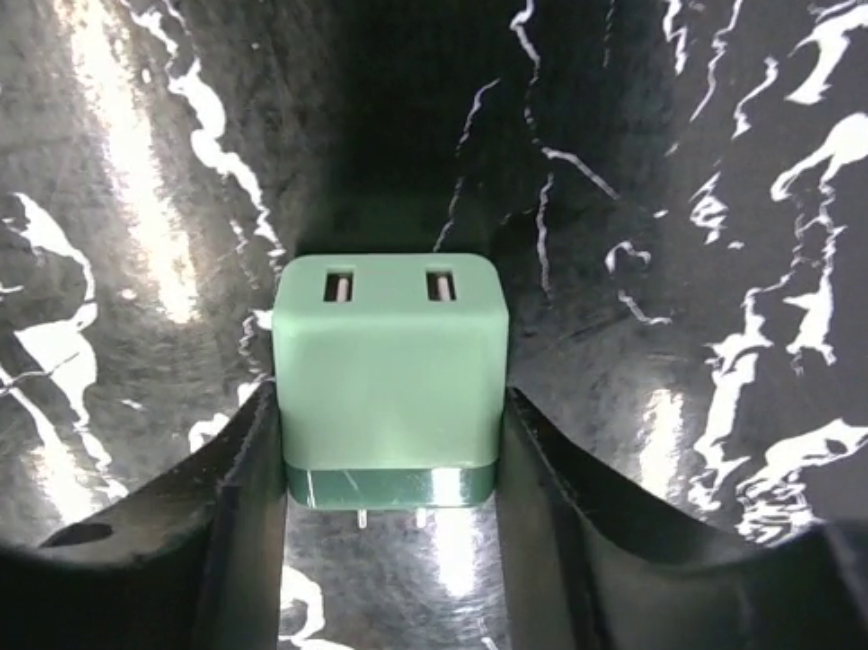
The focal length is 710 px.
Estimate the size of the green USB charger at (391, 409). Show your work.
Physical span ~ 4.6 cm
Endpoints: (389, 256), (393, 507)
Apparent span = sqrt((393 - 389)**2 + (507 - 256)**2) = 251 px
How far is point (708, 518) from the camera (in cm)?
18.1
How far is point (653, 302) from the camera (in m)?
0.14
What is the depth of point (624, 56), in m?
0.12
